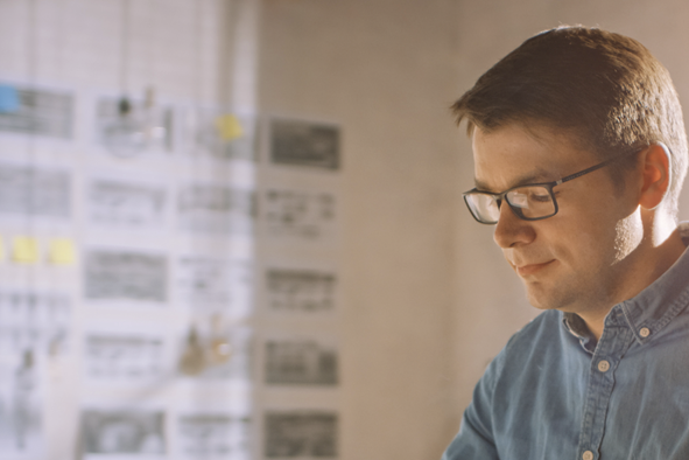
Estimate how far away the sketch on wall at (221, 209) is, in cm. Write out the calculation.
Endpoints: (177, 206), (256, 211)
Actual size ≈ 27.2 cm
Size in pixels = sqrt((256 - 177)^2 + (211 - 206)^2) = 79 px
Focal length ≈ 990 px
Distance from the camera = focal length * actual size / size in pixels = 990 * 27.2 / 79 = 340.9 cm
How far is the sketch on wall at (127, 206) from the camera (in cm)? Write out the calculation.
Endpoints: (88, 200), (165, 207)
Actual size ≈ 25.5 cm
Size in pixels = sqrt((165 - 88)^2 + (207 - 200)^2) = 77 px
Distance from the camera = focal length * actual size / size in pixels = 990 * 25.5 / 77 = 327.9 cm
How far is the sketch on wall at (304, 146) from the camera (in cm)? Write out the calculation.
Endpoints: (270, 140), (339, 147)
Actual size ≈ 25.0 cm
Size in pixels = sqrt((339 - 270)^2 + (147 - 140)^2) = 69 px
Distance from the camera = focal length * actual size / size in pixels = 990 * 25.0 / 69 = 358.7 cm
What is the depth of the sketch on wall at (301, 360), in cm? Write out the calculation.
Endpoints: (264, 363), (337, 363)
Actual size ≈ 25.9 cm
Size in pixels = 337 - 264 = 73 px
Distance from the camera = focal length * actual size / size in pixels = 990 * 25.9 / 73 = 351.2 cm
